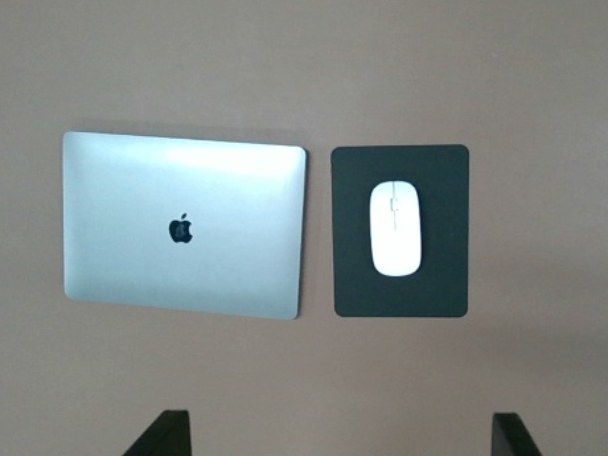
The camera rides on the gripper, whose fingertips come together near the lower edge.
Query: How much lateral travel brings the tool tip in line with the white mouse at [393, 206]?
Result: Right 3.3 centimeters
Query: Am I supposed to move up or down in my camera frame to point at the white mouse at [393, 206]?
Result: Up
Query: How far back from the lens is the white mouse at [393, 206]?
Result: About 59.7 centimeters
